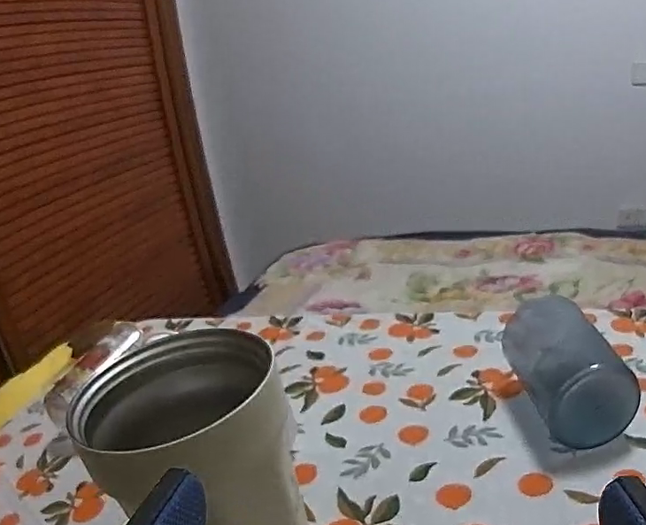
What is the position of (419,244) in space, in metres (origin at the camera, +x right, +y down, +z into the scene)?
(0.270, -0.052, 1.524)

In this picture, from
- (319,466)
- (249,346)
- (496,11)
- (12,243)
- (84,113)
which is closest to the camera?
(249,346)

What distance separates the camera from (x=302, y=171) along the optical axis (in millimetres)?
2438

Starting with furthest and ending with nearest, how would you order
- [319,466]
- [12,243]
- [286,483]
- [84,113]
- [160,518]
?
1. [84,113]
2. [12,243]
3. [319,466]
4. [286,483]
5. [160,518]

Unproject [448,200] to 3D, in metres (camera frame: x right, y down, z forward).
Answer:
(0.525, -0.269, 2.265)

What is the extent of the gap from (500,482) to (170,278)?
46.66 inches

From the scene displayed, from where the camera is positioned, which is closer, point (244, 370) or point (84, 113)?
point (244, 370)

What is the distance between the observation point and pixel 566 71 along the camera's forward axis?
1907 millimetres

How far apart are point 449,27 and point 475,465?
204.5cm

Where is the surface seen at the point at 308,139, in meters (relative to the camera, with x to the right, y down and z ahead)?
(-0.073, -0.544, 2.375)

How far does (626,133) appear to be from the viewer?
190.5 centimetres

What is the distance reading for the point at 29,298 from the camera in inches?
36.74

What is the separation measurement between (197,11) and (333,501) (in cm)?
247.5

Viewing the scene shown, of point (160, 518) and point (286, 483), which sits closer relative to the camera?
point (160, 518)

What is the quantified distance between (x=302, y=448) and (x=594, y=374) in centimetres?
19.9

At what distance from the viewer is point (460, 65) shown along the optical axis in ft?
6.712

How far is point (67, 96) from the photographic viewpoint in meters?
1.049

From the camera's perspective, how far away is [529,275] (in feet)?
3.957

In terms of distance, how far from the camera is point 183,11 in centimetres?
233.5

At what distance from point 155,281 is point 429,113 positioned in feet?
4.489

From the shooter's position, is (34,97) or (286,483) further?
(34,97)

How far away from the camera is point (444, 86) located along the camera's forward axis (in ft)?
6.877

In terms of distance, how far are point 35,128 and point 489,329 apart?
949 mm
